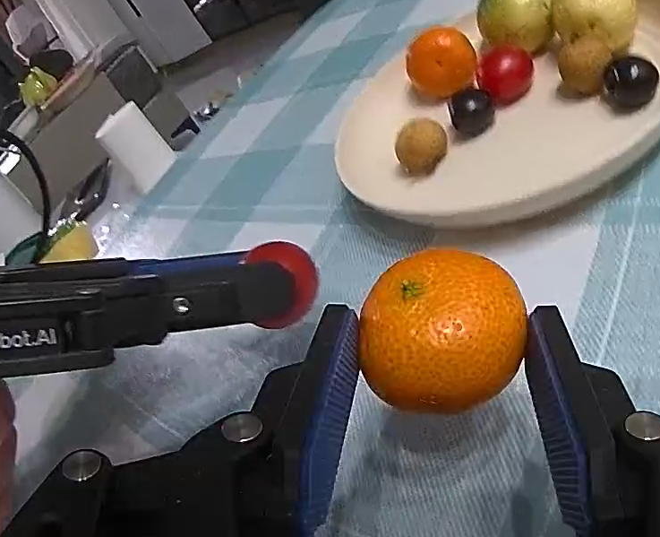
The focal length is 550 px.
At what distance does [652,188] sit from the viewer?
0.615 ft

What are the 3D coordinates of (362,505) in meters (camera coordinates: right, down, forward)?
(0.008, 0.082, 0.179)

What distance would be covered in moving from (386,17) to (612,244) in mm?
382

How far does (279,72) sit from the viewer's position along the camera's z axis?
542 mm

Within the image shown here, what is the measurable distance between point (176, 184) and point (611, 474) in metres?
0.462

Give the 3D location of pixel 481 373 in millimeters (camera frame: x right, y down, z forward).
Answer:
(31, 23, 112)

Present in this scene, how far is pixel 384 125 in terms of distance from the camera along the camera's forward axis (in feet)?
1.031

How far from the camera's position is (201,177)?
45.4 cm

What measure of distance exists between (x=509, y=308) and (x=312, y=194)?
8.87 inches

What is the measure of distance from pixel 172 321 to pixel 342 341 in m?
0.075

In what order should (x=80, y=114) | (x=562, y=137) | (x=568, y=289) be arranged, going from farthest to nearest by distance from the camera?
(x=80, y=114), (x=562, y=137), (x=568, y=289)

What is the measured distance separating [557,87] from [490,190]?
77 millimetres

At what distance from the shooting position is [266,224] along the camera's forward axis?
1.104ft

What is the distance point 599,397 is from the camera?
0.083m

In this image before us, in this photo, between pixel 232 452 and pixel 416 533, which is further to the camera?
pixel 416 533

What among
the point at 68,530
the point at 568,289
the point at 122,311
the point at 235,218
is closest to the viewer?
the point at 68,530

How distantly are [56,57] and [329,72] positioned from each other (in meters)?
2.191

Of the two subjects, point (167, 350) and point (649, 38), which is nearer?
point (649, 38)

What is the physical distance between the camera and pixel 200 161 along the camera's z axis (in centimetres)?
48.3

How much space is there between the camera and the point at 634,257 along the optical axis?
0.573 ft

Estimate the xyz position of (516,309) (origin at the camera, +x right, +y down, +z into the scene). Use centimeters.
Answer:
(4.1, 1.0, 11.7)

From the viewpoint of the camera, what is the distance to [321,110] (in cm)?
40.9

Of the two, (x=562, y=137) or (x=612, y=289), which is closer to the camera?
(x=612, y=289)
